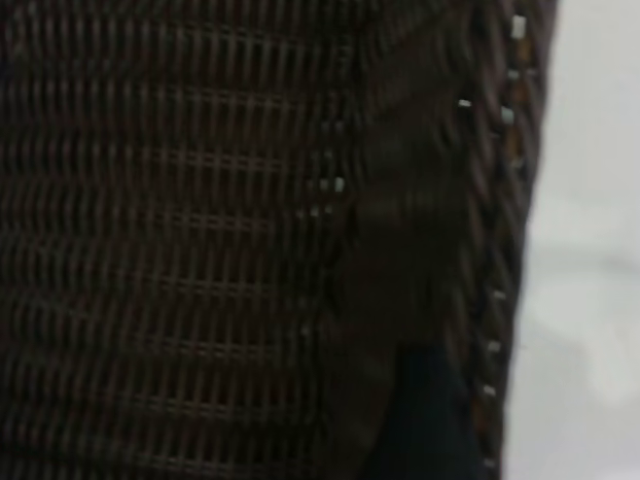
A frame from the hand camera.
Please tell me the depth of point (588, 145) as seen from the camera. Use centimetres. Use a full sentence.
Answer: From the look of it, point (588, 145) is 26.1 cm from the camera.
Please tell me the depth of point (633, 466) as seen from the camera. Use centimetres. Use a full sentence.
Answer: From the look of it, point (633, 466) is 25.8 cm from the camera.
Please tell me the depth of point (58, 92) as seen from the camera. Use centimetres. Use a full sentence.
Answer: From the look of it, point (58, 92) is 23.9 cm from the camera.
Please tell me the depth of point (243, 145) as seen from the camera. Use centimetres. Use a full sentence.
Answer: From the look of it, point (243, 145) is 23.4 cm from the camera.
